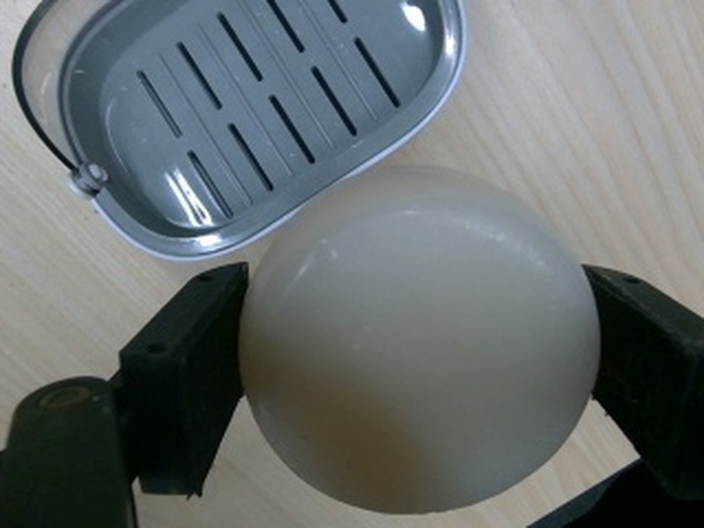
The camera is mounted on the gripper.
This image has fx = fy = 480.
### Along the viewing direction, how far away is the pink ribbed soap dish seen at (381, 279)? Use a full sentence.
I don't see the pink ribbed soap dish anywhere in the frame.

### Between pixel (612, 27) and pixel (135, 40), how far is it? Tell me briefly.
I'd say 7.5 inches.

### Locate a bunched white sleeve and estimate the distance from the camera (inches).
This photo doesn't show any bunched white sleeve.

